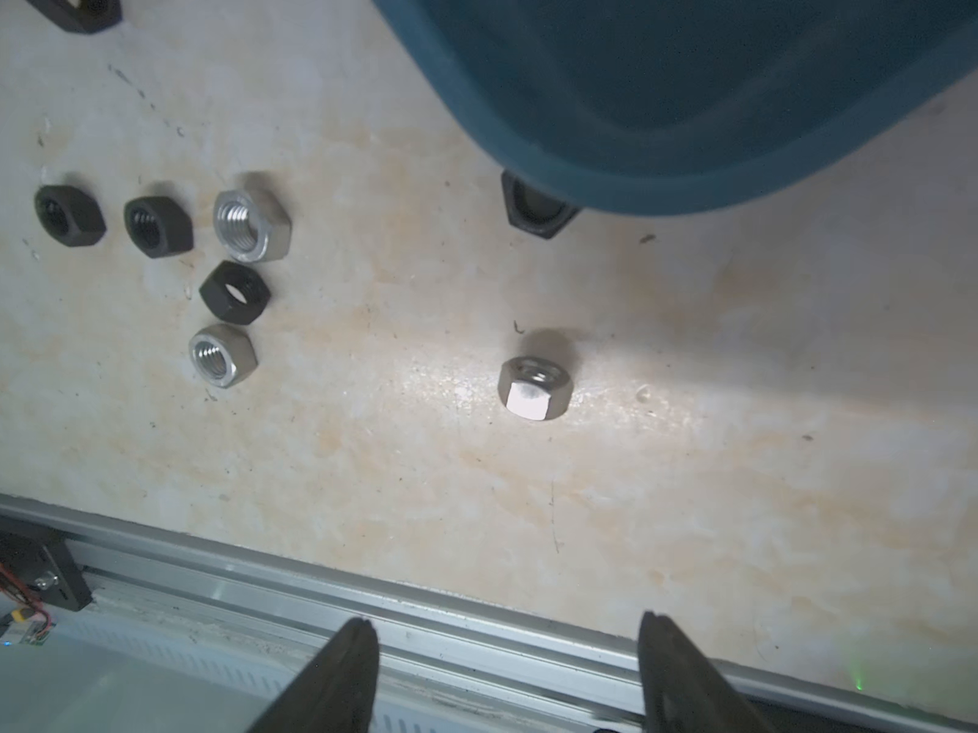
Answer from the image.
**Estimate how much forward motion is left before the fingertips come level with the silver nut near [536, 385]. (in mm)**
The silver nut near [536, 385] is 67 millimetres ahead.

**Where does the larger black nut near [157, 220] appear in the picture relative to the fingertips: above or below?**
The larger black nut near [157, 220] appears above the fingertips in the picture.

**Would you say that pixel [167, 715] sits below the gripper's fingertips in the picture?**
Yes.

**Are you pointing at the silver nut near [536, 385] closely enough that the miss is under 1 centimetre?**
no

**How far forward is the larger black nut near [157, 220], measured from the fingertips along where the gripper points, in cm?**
11.1 centimetres from the fingertips.

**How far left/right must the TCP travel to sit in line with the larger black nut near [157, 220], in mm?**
142 millimetres left to line up with the larger black nut near [157, 220].

